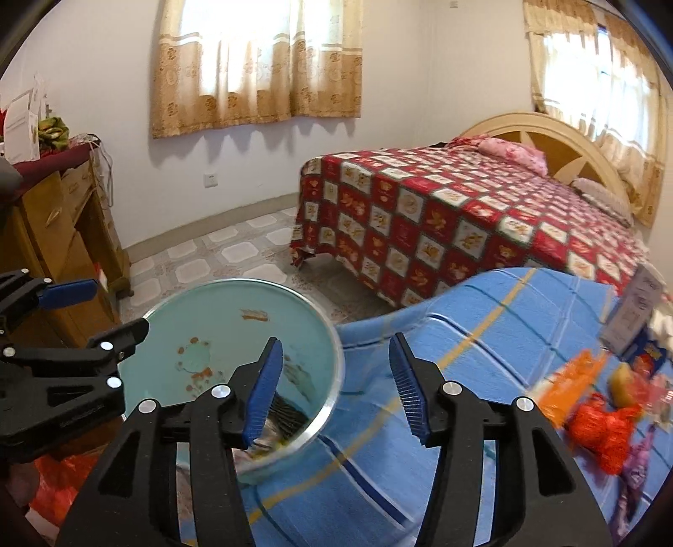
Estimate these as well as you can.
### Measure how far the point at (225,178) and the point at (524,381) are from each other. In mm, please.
1726 millimeters.

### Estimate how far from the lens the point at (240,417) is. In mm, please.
64 millimeters.

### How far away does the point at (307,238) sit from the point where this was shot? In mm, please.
1101 millimeters.

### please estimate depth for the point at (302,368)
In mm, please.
323 millimeters.

